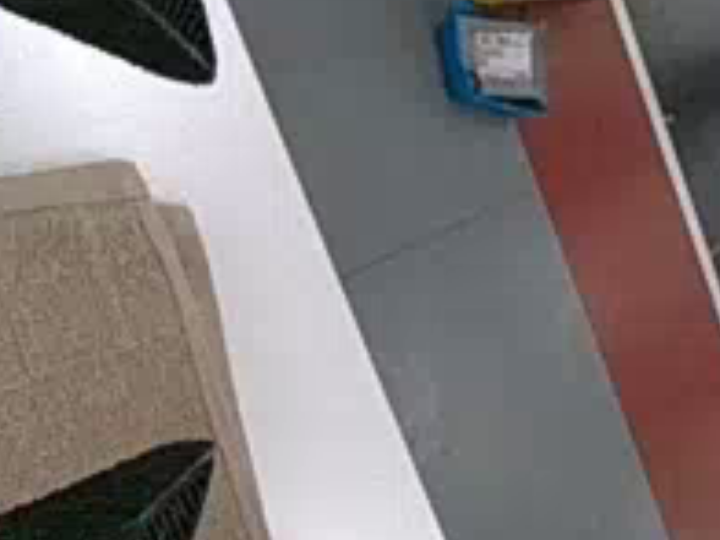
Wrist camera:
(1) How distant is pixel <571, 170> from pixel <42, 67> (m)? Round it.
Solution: 2.0
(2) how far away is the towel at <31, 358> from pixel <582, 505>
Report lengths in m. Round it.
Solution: 1.8
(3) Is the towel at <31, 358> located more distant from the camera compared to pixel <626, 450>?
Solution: Nope.
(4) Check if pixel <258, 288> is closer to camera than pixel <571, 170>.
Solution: Yep.
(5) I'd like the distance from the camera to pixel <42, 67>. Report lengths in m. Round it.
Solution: 0.3
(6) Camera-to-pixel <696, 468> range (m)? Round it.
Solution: 2.3
